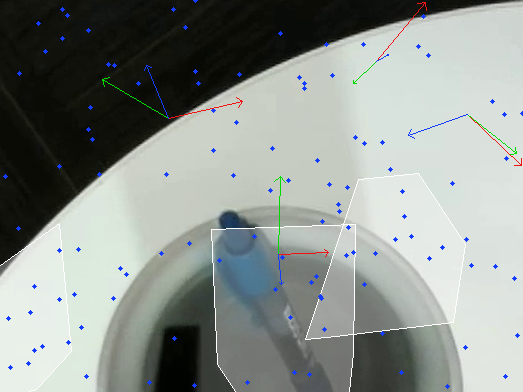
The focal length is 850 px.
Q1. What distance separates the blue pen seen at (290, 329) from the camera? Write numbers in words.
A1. Twenty-three centimetres.

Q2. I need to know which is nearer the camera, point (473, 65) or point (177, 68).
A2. Point (473, 65).

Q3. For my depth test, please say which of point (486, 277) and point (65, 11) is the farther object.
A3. Point (65, 11).

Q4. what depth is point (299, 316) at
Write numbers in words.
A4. Twenty-five centimetres.

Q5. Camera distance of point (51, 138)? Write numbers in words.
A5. One hundred four centimetres.

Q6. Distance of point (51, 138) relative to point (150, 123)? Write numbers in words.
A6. Twelve centimetres.

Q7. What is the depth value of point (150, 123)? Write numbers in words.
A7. One hundred five centimetres.

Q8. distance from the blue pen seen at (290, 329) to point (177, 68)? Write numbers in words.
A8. Eighty-five centimetres.

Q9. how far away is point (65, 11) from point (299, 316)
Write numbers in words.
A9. Ninety centimetres.

